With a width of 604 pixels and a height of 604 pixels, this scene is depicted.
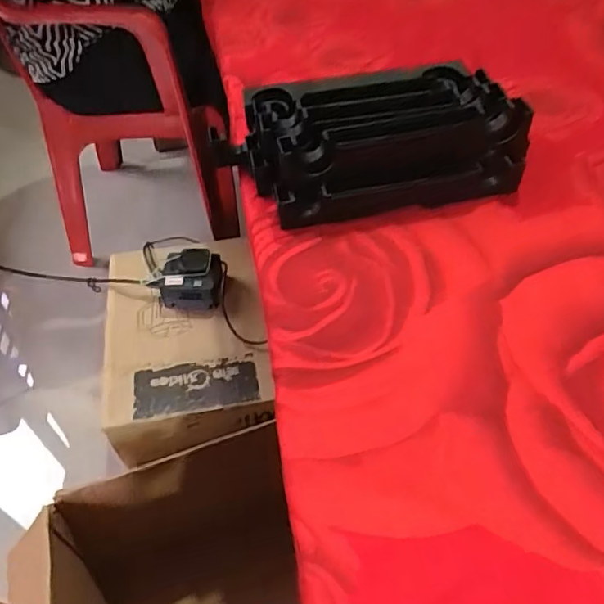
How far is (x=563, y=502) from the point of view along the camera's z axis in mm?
298

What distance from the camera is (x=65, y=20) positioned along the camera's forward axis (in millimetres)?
820

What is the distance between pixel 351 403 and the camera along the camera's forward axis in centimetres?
34.4

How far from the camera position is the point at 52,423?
166.9 cm

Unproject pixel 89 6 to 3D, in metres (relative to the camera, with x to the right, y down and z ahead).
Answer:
(-0.314, -0.437, 0.825)

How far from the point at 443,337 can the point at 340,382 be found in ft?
0.25

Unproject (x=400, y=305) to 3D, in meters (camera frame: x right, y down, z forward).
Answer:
(0.069, 0.003, 0.389)

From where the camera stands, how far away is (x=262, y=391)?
72.2 cm

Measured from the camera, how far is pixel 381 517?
29.8cm

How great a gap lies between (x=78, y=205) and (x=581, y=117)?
0.95 meters

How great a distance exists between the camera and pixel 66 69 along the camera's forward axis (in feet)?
2.95

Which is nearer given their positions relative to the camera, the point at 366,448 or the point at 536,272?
the point at 366,448

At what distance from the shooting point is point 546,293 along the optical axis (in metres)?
0.40

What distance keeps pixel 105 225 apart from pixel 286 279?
1190 mm

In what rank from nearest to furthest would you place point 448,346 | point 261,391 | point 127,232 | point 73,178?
point 448,346
point 261,391
point 73,178
point 127,232

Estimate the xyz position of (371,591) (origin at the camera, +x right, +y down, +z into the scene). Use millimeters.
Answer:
(34, 142, 273)

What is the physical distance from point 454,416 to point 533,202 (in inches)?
8.68

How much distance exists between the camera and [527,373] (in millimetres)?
351

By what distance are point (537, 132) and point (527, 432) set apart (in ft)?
1.01

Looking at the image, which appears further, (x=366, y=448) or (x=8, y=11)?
(x=8, y=11)

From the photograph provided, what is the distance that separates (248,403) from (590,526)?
47.5 centimetres

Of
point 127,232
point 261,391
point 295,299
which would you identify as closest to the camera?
point 295,299

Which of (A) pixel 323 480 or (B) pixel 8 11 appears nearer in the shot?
(A) pixel 323 480
